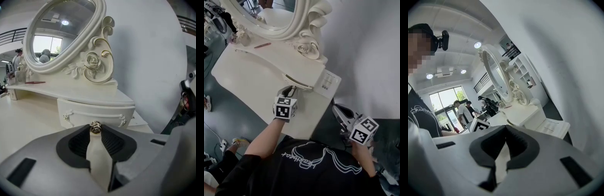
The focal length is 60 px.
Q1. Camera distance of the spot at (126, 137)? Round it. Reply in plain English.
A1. The picture puts the spot at (126, 137) at a depth of 5 cm.

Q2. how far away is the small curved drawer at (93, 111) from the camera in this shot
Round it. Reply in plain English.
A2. The distance from the camera to the small curved drawer at (93, 111) is 11 cm.

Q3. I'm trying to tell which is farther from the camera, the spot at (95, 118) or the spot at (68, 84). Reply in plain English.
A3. Of the two, the spot at (95, 118) and the spot at (68, 84), the farther is the spot at (68, 84).

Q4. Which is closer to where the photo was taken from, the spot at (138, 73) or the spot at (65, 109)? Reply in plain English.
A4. Of the spot at (138, 73) and the spot at (65, 109), the one in front from the camera's view is the spot at (65, 109).

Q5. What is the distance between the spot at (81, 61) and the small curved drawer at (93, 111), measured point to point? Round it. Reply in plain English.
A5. The spot at (81, 61) and the small curved drawer at (93, 111) are 20 cm apart.

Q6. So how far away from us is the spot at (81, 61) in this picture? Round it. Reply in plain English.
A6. Looking through the camera, the spot at (81, 61) is about 20 cm away.

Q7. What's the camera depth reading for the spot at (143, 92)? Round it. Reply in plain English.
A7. The depth at the spot at (143, 92) is 36 cm.

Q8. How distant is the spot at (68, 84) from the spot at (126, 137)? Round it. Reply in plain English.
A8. Measured point to point, the spot at (126, 137) and the spot at (68, 84) are 26 cm apart.

